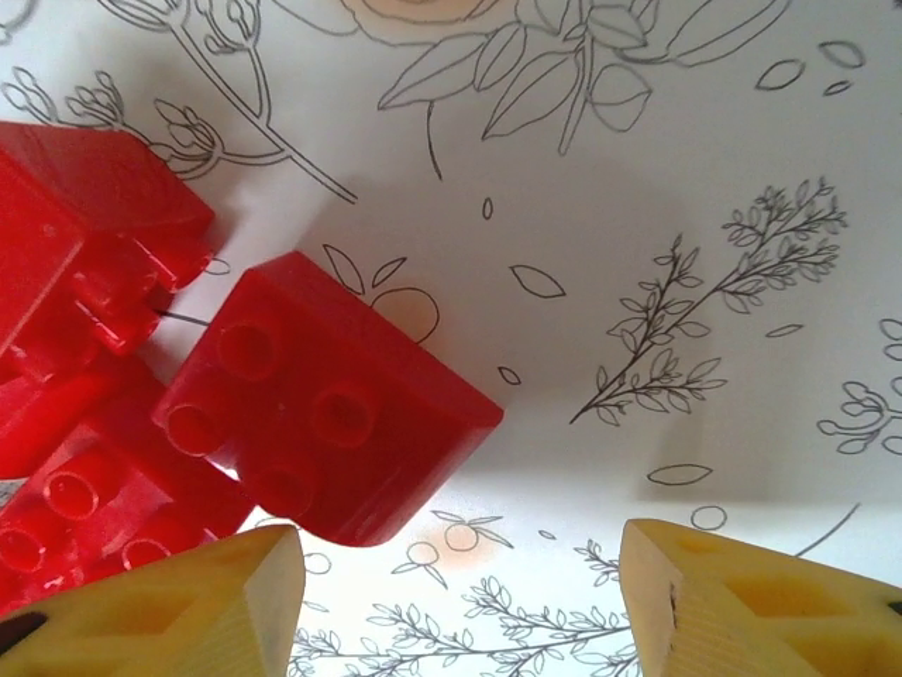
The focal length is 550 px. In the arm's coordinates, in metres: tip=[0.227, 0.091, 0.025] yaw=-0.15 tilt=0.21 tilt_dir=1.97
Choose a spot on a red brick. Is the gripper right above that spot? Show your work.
Red brick: at (331, 409)
Spot straight below the gripper: (469, 500)
Offset right in the image ≈ -0.017 m
Offset up in the image ≈ 0.028 m
Image right, in the arm's axes = (cos(yaw), sin(yaw)) = (cos(-0.15), sin(-0.15)) = (0.989, -0.149)
Image up, in the arm's axes = (-sin(yaw), cos(yaw)) = (0.149, 0.989)
Move = offset right × image right + offset up × image up = -0.017 × (0.989, -0.149) + 0.028 × (0.149, 0.989) = (-0.013, 0.030) m
New position = tip + move = (0.227, 0.091) + (-0.013, 0.030) = (0.214, 0.121) m
Distance to move = √((-0.013)² + 0.030²) = 0.033 m
Lined up (within 0.02 m)? 0.033 ≥ 0.02, so no
